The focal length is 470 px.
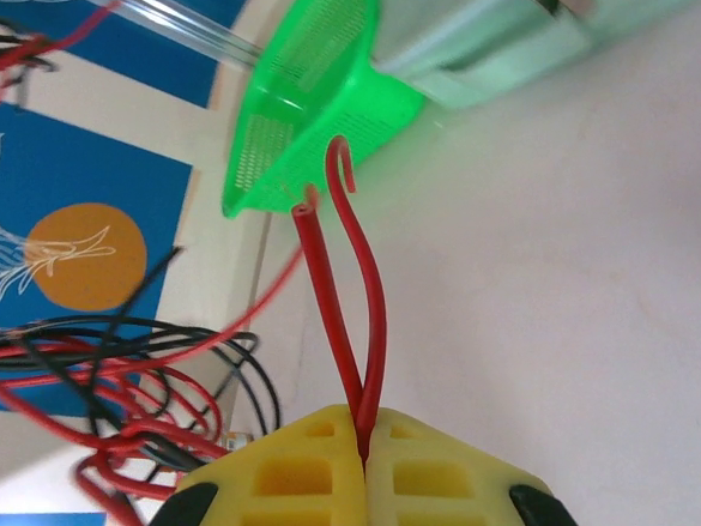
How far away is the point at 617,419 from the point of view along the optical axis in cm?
23.2

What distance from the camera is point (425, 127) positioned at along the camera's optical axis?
1.484ft

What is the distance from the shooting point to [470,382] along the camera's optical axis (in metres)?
0.32

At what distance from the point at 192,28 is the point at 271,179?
45.2 cm

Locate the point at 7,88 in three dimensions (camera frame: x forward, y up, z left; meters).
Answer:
(0.668, 0.247, 0.484)

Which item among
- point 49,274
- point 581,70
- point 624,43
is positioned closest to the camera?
point 624,43

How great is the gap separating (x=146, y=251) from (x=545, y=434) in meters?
0.65

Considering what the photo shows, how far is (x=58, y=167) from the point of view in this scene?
68.7 centimetres

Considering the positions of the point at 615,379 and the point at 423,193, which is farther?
the point at 423,193

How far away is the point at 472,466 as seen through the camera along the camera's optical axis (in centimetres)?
6.9

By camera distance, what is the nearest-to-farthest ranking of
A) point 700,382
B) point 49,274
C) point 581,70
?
point 700,382 → point 581,70 → point 49,274

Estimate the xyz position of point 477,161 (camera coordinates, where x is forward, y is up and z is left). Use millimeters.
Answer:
(376, 82, -102)

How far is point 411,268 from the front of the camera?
414 mm

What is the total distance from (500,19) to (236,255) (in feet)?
2.03

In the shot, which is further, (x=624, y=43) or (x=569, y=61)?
(x=569, y=61)

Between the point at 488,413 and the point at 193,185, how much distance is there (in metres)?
0.65

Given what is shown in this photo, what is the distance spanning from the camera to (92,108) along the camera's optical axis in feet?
2.38

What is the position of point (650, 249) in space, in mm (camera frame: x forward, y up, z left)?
(241, 7, -156)

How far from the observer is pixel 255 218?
33.19 inches

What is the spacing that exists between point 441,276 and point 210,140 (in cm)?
58.6

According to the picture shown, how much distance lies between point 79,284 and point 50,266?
0.04 meters

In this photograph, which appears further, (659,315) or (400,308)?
(400,308)

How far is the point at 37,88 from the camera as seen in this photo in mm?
687
